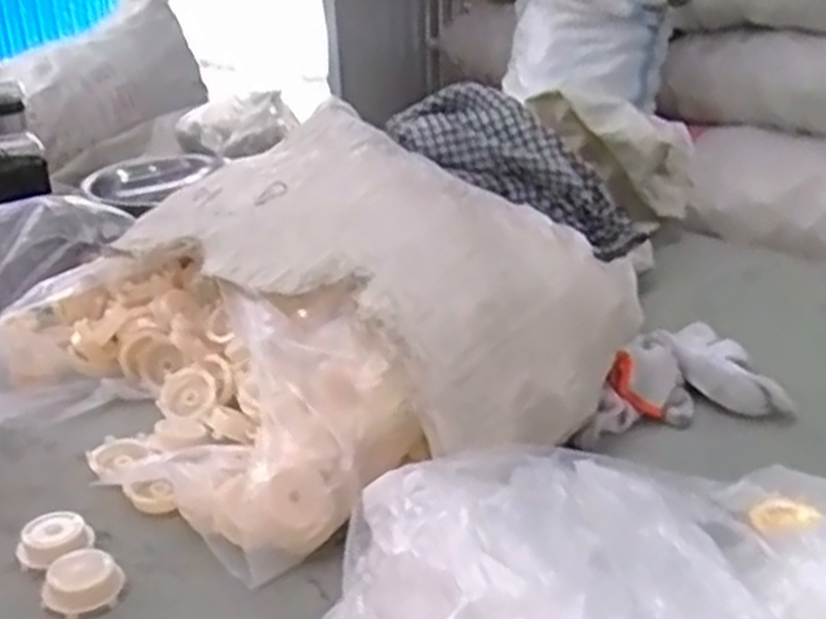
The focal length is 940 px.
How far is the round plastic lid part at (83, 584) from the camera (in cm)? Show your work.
Opposite edges: (42, 584), (125, 584)
Physical size ≈ 5.6 cm
Size in pixels = 125 - 42 = 83 px
Distance from the camera = focal length * physical size / size in pixels = 940 * 5.6 / 83 = 63.4 cm
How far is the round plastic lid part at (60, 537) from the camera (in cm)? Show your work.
Opposite edges: (16, 556), (86, 521)
Physical size ≈ 5.7 cm
Size in pixels = sqrt((86 - 16)^2 + (556 - 521)^2) = 78 px
Distance from the camera = focal length * physical size / size in pixels = 940 * 5.7 / 78 = 68.7 cm
